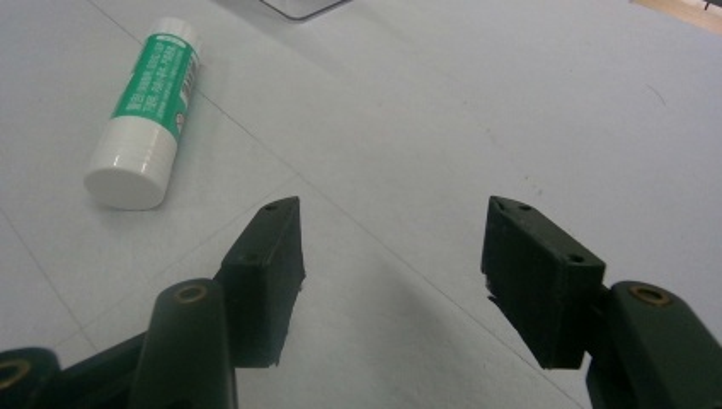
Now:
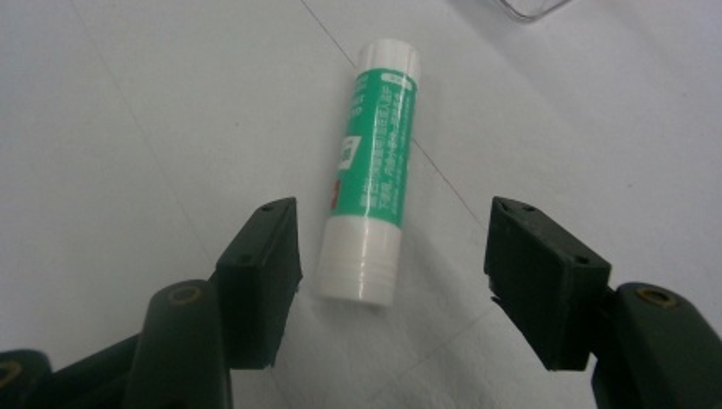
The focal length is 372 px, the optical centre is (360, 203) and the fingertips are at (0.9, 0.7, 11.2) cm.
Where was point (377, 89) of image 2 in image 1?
[152, 44]
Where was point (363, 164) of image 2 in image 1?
[133, 87]
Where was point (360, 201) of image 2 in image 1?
[126, 107]
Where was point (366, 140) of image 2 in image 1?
[139, 72]
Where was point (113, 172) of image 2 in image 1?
out of view
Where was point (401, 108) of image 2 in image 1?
[172, 55]
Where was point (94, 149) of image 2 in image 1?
out of view
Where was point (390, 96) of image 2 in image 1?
[163, 47]
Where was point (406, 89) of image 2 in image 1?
[179, 46]
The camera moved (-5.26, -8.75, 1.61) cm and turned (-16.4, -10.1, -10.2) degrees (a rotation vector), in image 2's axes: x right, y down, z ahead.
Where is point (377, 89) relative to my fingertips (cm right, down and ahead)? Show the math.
In image 1: (152, 44)
Lens distortion: small
Corrected for the turn = (152, 44) rotated by (16.4, 10.1, 10.2) degrees = (244, -119)
Parallax in y = -119 − 89 = -208 px
Pixels from centre = -119 − 203 = -322 px
Depth = (focal length × move down − pixels from centre × move ahead) ÷ parallax = (372 × (-8.75) − (-322) × 1.61) ÷ (-208) = (-3255 − (-518.42)) ÷ (-208) = -2736.58 ÷ (-208) = 13.2 cm
Right of the camera = (x − centre x) × depth ÷ focal length = (377 − 360) × 13.2 ÷ 372 = 0.6 cm
Down from the camera = (y − centre y) × depth ÷ focal length = (89 − 203) × 13.2 ÷ 372 = -4.0 cm
From the fingertips = (right, down, depth) − fingertips = (0.6, -4.0, 13.2) − (0.9, 0.7, 11.2) = (-0.3, -4.7, 2.0) cm
Would the fingertips close on that exact spot? no
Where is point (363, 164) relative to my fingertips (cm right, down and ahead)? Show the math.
In image 1: (133, 87)
Lens distortion: small
Corrected for the turn = (133, 87) rotated by (16.4, 10.1, 10.2) degrees = (223, -65)
Parallax in y = -65 − 164 = -229 px
Pixels from centre = -65 − 203 = -268 px
Depth = (focal length × move down − pixels from centre × move ahead) ÷ parallax = (372 × (-8.75) − (-268) × 1.61) ÷ (-229) = (-3255 − (-431.48)) ÷ (-229) = -2823.52 ÷ (-229) = 12.3 cm
Right of the camera = (x − centre x) × depth ÷ focal length = (363 − 360) × 12.3 ÷ 372 = 0.1 cm
Down from the camera = (y − centre y) × depth ÷ focal length = (164 − 203) × 12.3 ÷ 372 = -1.3 cm
From the fingertips = (right, down, depth) − fingertips = (0.1, -1.3, 12.3) − (0.9, 0.7, 11.2) = (-0.8, -2.0, 1.1) cm
Would the fingertips close on that exact spot? no
